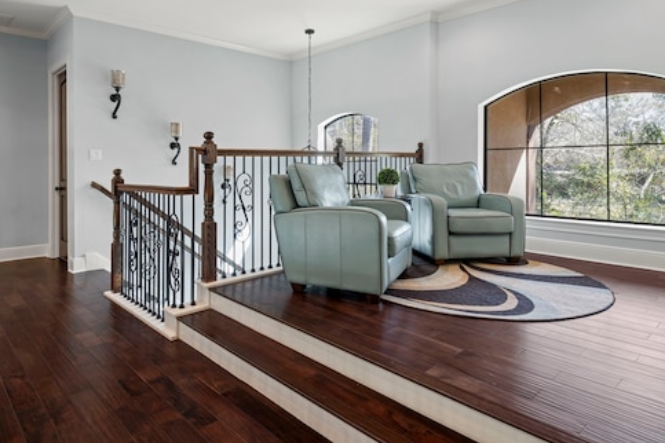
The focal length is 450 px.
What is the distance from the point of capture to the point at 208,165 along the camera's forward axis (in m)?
3.20

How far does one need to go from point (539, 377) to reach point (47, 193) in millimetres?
5723

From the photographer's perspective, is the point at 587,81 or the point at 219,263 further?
the point at 219,263

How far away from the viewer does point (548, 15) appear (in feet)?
14.6

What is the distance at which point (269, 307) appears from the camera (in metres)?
2.79

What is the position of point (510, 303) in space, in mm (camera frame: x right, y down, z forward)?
(1114, 514, 2936)

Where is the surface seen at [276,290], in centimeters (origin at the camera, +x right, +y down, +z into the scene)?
(-40, 49, 318)

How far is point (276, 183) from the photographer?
3.19 metres

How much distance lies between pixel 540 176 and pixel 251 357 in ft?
13.4

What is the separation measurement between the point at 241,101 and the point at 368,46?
1.92m

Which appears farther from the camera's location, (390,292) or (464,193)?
(464,193)

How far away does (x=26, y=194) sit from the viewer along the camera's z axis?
530cm

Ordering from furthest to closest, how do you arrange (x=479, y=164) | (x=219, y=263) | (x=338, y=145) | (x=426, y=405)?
(x=219, y=263), (x=479, y=164), (x=338, y=145), (x=426, y=405)

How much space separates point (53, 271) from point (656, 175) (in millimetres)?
6083

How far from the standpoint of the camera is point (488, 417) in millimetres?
1679

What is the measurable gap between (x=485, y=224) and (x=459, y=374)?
7.21ft

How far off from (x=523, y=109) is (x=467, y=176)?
1436 millimetres

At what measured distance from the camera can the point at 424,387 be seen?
188 centimetres

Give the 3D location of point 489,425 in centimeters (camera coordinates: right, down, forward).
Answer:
(56, 73, 168)

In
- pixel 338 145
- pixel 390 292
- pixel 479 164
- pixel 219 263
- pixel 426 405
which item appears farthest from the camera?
pixel 219 263

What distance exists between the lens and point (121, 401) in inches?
82.8

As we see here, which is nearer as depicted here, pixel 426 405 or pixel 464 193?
pixel 426 405

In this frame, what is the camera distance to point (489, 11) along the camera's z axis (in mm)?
4851
